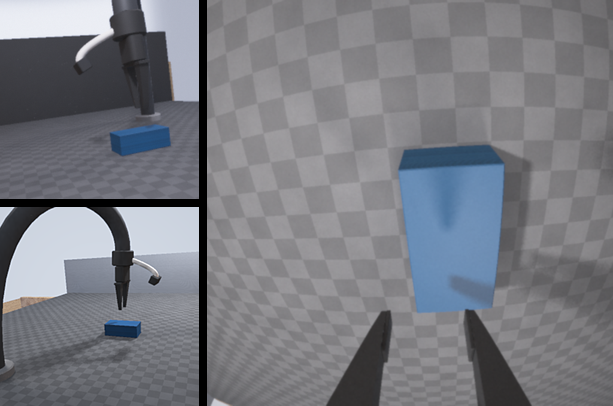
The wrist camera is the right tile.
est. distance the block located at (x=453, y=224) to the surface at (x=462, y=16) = 12.6 centimeters
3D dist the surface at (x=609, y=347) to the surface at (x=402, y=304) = 33.4 centimeters
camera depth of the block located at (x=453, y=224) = 14.9 centimeters
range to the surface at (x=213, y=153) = 17.9 centimeters
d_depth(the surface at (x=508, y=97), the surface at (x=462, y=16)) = 2.1 centimeters
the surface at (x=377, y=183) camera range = 18.4 centimeters
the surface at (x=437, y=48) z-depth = 14.1 centimeters
